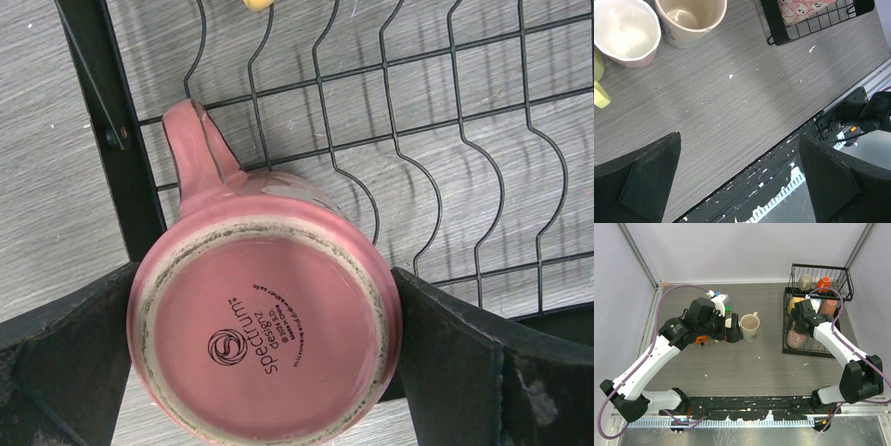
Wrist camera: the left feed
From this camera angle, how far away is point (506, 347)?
0.077m

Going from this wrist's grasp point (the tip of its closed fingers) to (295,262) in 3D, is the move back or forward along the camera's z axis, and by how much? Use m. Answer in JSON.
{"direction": "back", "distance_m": 0.029}

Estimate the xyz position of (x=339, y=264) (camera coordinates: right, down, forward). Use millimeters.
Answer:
(12, 12, 120)

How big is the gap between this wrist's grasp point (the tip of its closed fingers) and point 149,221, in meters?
0.090

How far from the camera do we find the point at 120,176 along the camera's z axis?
0.609 feet

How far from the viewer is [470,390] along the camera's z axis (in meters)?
0.088

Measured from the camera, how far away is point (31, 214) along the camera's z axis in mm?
249

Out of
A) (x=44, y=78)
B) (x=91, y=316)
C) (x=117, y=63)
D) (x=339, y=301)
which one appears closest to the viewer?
(x=91, y=316)

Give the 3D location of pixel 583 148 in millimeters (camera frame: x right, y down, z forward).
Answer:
(172, -45, 250)

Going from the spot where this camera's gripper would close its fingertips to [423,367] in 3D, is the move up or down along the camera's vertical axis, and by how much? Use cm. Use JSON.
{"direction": "down", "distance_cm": 2.1}

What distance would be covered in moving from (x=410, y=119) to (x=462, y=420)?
18.8 cm

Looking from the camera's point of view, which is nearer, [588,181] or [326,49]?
[326,49]

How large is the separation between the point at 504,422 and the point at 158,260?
0.094 meters

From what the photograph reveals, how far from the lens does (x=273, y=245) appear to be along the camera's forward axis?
119 mm

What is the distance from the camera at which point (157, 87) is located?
23.4cm

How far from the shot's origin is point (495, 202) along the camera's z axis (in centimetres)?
25.7

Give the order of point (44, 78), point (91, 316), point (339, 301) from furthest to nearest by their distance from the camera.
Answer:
point (44, 78) → point (339, 301) → point (91, 316)

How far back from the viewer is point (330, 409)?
126mm

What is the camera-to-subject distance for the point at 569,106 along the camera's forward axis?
0.245 meters

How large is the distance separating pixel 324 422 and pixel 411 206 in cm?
16.2

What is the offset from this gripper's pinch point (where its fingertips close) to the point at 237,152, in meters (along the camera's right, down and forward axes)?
(-0.024, -0.063, 0.095)

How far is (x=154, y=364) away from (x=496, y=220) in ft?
0.730

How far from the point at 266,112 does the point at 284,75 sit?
23mm

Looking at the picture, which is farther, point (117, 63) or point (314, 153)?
point (314, 153)

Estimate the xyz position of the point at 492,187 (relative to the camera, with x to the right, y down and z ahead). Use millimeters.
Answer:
(120, -22, 255)

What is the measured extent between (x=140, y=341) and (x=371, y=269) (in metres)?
0.073

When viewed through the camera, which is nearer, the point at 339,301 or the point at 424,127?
the point at 339,301
